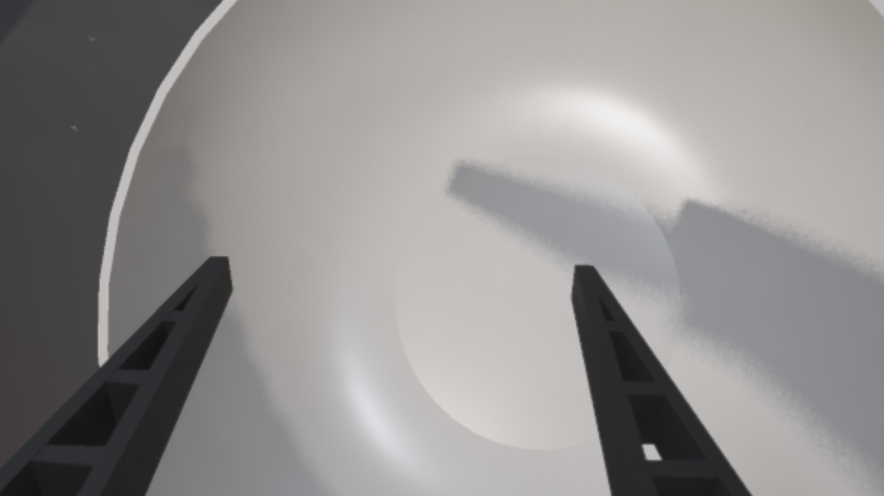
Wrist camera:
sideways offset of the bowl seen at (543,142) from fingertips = Right 4 cm
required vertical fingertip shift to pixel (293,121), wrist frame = Up 1 cm
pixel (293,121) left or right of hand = Left
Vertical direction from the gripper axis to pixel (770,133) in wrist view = Up
